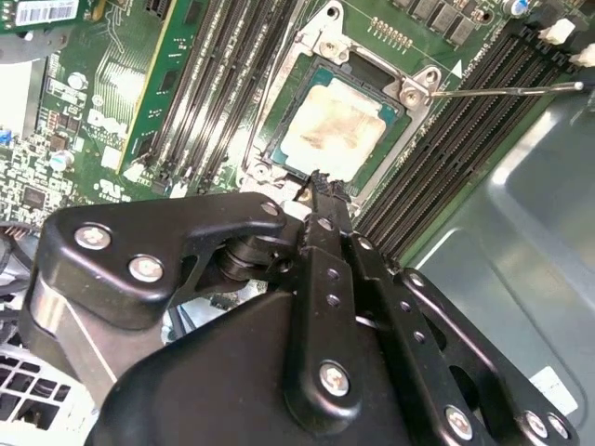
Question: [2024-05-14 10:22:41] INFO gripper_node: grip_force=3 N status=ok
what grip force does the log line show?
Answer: the log shows a grip force of 3 N.

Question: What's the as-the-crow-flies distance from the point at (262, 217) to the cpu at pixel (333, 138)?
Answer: 9.2 centimetres.

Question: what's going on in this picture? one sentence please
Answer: a black robotic gripper is reaching over a green computer motherboard, with its tips close to a cpu in its socket and long black slots on either side.

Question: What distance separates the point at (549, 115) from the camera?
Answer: 18.7 centimetres.

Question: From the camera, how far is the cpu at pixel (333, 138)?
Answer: 18.5 centimetres.

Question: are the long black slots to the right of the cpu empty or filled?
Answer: the slots on the right look empty.

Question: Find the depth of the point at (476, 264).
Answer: 19.1 centimetres.

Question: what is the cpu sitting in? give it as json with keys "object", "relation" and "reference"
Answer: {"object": "cpu", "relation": "in", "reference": "socket"}

